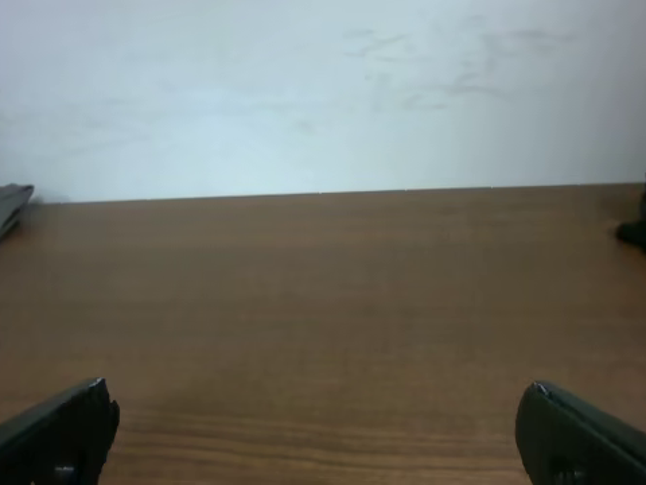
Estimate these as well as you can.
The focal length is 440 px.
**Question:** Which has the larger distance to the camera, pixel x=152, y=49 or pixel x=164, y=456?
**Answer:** Probably pixel x=152, y=49.

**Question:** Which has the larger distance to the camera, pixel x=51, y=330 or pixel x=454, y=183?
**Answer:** Probably pixel x=454, y=183.

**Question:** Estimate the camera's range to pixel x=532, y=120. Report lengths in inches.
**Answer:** It's roughly 22.1 inches from the lens.

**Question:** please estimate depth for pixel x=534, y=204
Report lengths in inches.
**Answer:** 21.8 inches or so.

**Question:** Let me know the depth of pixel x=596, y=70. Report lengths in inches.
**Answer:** Close to 20.8 inches.

